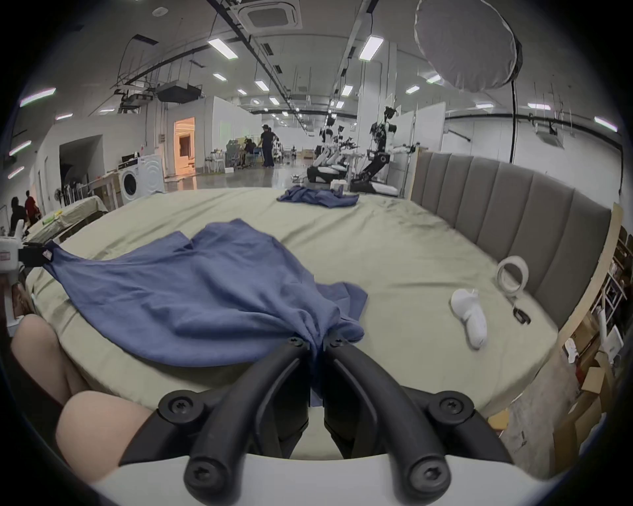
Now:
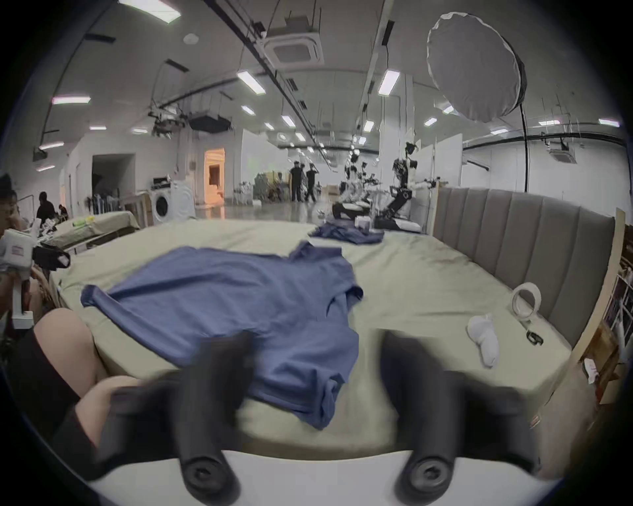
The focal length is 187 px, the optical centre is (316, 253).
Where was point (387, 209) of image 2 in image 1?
[364, 172]
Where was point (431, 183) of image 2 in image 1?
[410, 148]
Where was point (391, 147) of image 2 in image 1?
[370, 112]
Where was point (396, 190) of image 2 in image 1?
[373, 153]
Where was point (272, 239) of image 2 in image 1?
[239, 206]
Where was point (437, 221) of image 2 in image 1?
[415, 186]
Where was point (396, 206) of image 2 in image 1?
[373, 170]
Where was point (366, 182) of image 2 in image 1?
[343, 145]
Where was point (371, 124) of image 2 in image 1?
[350, 88]
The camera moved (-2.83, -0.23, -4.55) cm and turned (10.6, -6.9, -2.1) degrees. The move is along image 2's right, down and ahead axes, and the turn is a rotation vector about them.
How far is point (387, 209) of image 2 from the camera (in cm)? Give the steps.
Same point in image 1: (364, 172)
Lens distortion: small
Corrected for the turn = (364, 172) rotated by (-10.6, 6.9, 2.1) degrees = (388, 210)
Parallax in x = 388 - 387 = 1 px, too small to triangulate
Depth ~ 265.5 cm
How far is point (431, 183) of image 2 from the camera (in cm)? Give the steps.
Same point in image 1: (410, 148)
Lens distortion: too large to triangulate
Depth ~ 217.0 cm
